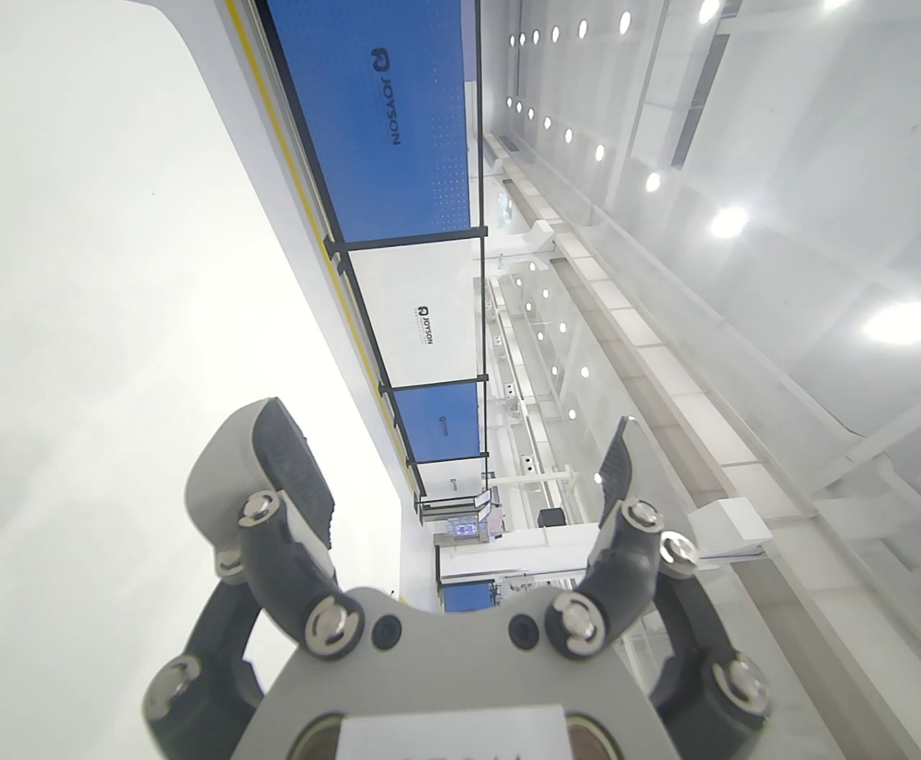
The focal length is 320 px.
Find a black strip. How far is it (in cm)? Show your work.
Pixel: (471, 233)
Edges: (334, 249), (488, 231)
Size in the image = sqrt((488 - 334)^2 + (249 - 231)^2) = 155 px
Actual size: about 108.6 cm
Distance = focal length * actual size / size in the image = 320 * 108.6 / 155 = 224.2 cm
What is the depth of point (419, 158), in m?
1.91
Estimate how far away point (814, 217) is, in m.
3.03
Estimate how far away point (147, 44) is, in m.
0.24
